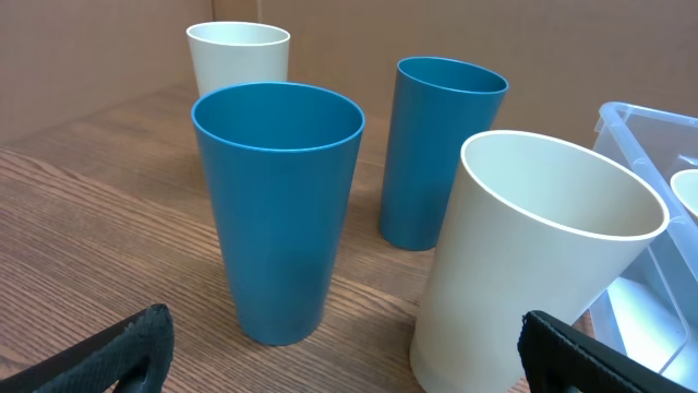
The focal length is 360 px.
Give the two-axis move, ignoring depth, that centers the gripper on the blue cup at (279,129).
A. right: 0.047 m; up: 0.009 m B. left: 0.047 m; up: 0.009 m
B. left: 0.047 m; up: 0.009 m
how far ahead of the gripper tips is the blue cup at (279,129) along its axis
A. 0.161 m B. 0.305 m C. 0.086 m
A. 0.161 m
